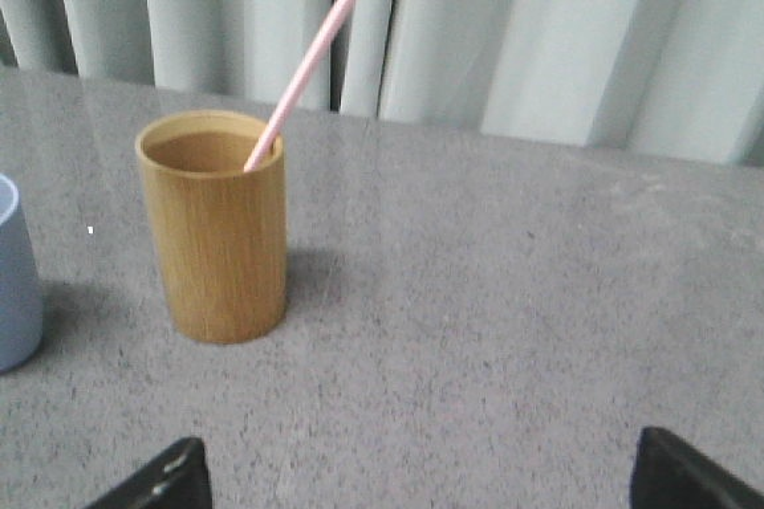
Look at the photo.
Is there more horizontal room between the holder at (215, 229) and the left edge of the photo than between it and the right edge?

no

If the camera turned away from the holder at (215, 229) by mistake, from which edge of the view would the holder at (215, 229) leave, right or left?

left

